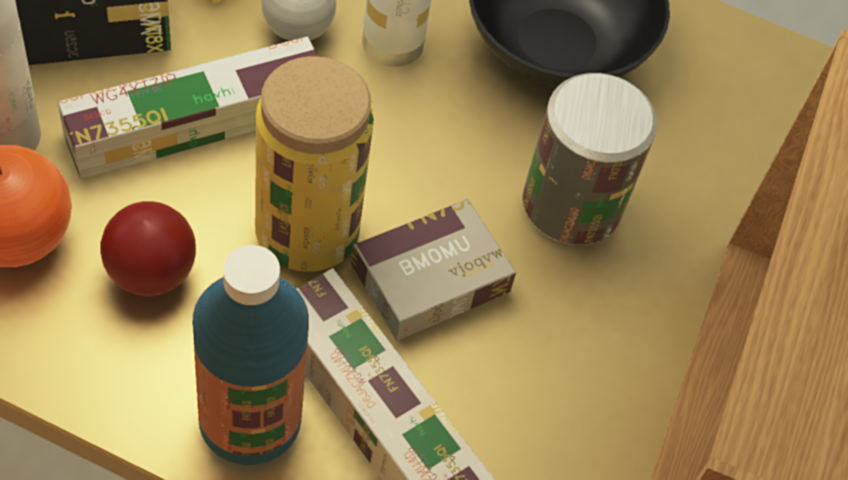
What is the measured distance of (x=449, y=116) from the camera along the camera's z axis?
1.059m

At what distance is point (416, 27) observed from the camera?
1048 mm

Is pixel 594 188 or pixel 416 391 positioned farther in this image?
pixel 594 188

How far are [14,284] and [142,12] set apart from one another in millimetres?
221

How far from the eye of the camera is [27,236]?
2.962 ft

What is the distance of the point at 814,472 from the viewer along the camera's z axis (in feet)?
2.203

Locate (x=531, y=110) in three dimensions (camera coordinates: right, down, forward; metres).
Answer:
(0.082, -0.098, 1.070)

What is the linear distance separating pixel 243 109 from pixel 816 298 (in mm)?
449

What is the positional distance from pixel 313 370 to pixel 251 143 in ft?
0.659

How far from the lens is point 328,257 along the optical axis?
3.138 ft

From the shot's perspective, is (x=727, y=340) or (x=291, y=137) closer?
(x=291, y=137)

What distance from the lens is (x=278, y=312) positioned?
2.543ft

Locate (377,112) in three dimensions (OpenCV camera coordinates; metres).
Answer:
(-0.035, -0.095, 1.054)

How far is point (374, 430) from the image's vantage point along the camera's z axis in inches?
34.09

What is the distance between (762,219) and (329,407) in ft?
1.077

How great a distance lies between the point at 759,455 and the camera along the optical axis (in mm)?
673
